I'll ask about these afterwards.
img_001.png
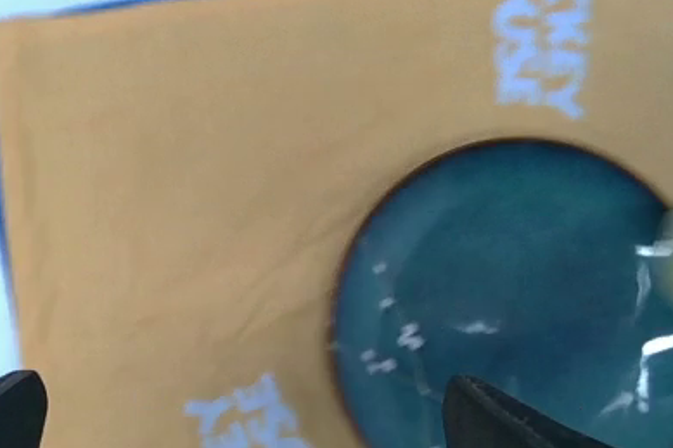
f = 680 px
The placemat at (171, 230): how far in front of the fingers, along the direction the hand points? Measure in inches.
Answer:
7.7
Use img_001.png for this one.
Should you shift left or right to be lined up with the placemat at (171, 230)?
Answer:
left
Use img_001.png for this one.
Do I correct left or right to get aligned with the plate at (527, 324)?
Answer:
right
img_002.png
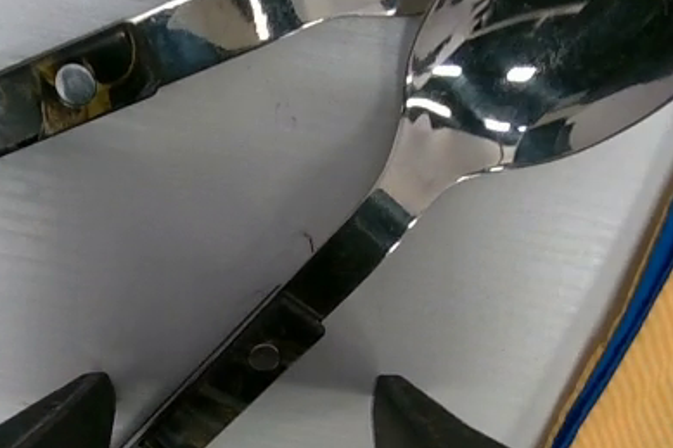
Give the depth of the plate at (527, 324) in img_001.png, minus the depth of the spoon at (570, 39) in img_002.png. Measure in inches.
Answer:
10.9
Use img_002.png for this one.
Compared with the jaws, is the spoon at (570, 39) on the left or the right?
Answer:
right
